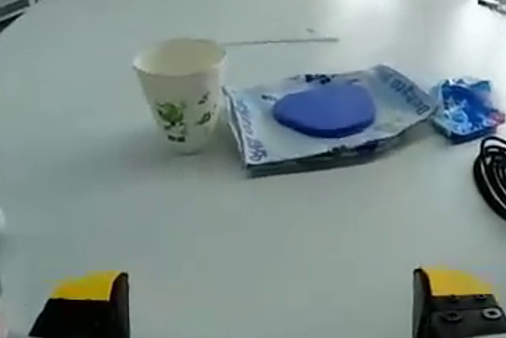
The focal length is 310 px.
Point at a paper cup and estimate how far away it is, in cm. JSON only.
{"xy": [181, 91], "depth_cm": 21.6}
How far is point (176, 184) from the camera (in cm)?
23.5
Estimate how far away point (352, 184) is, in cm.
24.7
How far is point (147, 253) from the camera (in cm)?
18.7
